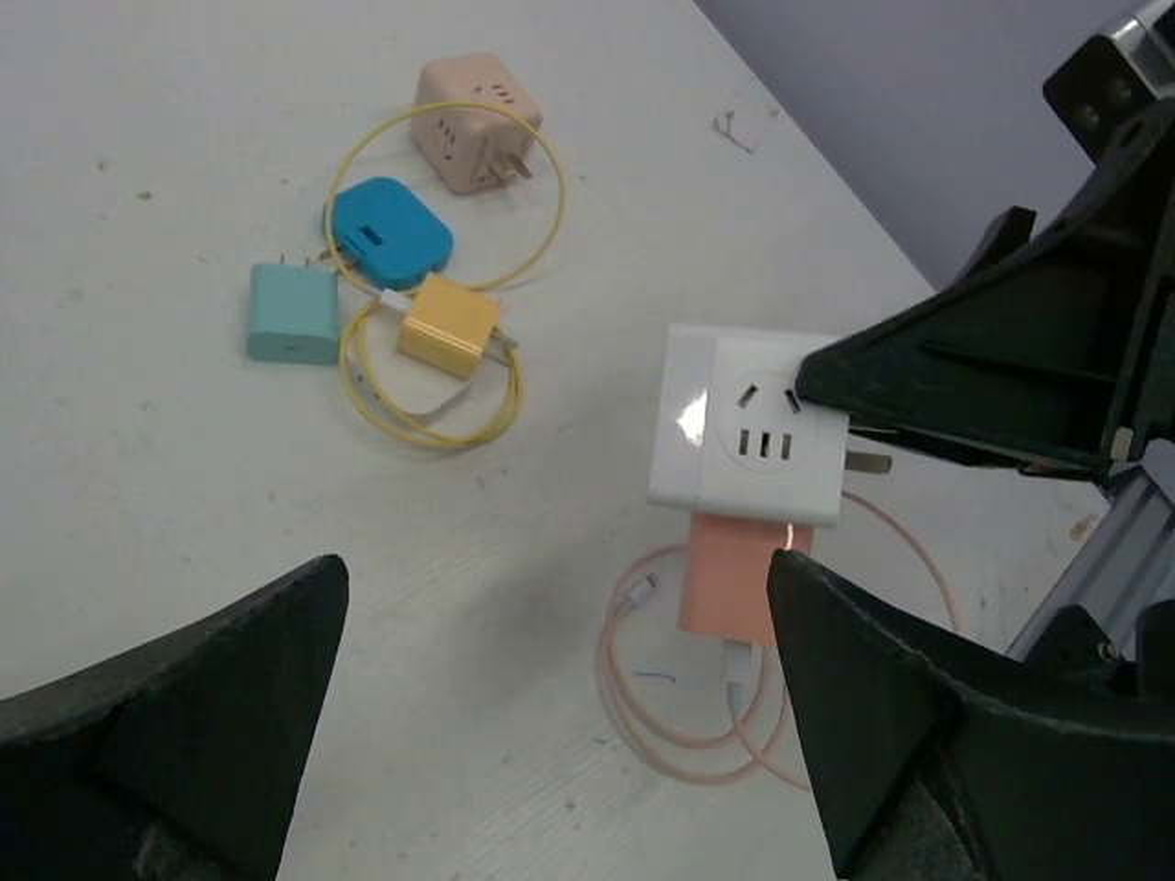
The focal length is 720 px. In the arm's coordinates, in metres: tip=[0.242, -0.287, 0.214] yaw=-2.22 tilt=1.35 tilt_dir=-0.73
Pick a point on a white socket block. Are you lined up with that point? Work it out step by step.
White socket block: pixel (740, 448)
Spot straight below the gripper: (408, 707)
Error right in the image ≈ 0.065 m
Error up in the image ≈ 0.053 m
Image right, in the arm's axes = (cos(yaw), sin(yaw)) = (cos(-2.22), sin(-2.22)) = (-0.605, -0.797)
Image up, in the arm's axes = (-sin(yaw), cos(yaw)) = (0.797, -0.605)
Move = error right * image right + error up * image up = 0.065 * (-0.605, -0.797) + 0.053 * (0.797, -0.605) = (0.003, -0.084) m
New position = tip + move = (0.242, -0.287) + (0.003, -0.084) = (0.245, -0.371) m
Distance to move = sqrt(0.003^2 + (-0.084)^2) = 0.084 m
Lined up (within 0.02 m)? 0.084 >= 0.02, so no
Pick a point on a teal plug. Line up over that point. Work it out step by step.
Teal plug: pixel (290, 298)
Spot straight below the gripper: (408, 707)
Error right in the image ≈ -0.084 m
Error up in the image ≈ 0.182 m
Image right, in the arm's axes = (cos(yaw), sin(yaw)) = (cos(-2.22), sin(-2.22)) = (-0.605, -0.797)
Image up, in the arm's axes = (-sin(yaw), cos(yaw)) = (0.797, -0.605)
Move = error right * image right + error up * image up = -0.084 * (-0.605, -0.797) + 0.182 * (0.797, -0.605) = (0.196, -0.043) m
New position = tip + move = (0.242, -0.287) + (0.196, -0.043) = (0.438, -0.330) m
Distance to move = sqrt(0.196^2 + (-0.043)^2) = 0.201 m
Already lined up (within 0.02 m)? 0.201 >= 0.02, so no
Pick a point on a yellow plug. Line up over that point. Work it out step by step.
Yellow plug: pixel (447, 329)
Spot straight below the gripper: (408, 707)
Error right in the image ≈ -0.009 m (measured in the arm's xy plane; from this camera angle, the point appears right of the landing spot)
Error up in the image ≈ 0.173 m
Image right, in the arm's axes = (cos(yaw), sin(yaw)) = (cos(-2.22), sin(-2.22)) = (-0.605, -0.797)
Image up, in the arm's axes = (-sin(yaw), cos(yaw)) = (0.797, -0.605)
Move = error right * image right + error up * image up = -0.009 * (-0.605, -0.797) + 0.173 * (0.797, -0.605) = (0.143, -0.097) m
New position = tip + move = (0.242, -0.287) + (0.143, -0.097) = (0.385, -0.384) m
Distance to move = sqrt(0.143^2 + (-0.097)^2) = 0.173 m
Already lined up (within 0.02 m)? 0.173 >= 0.02, so no
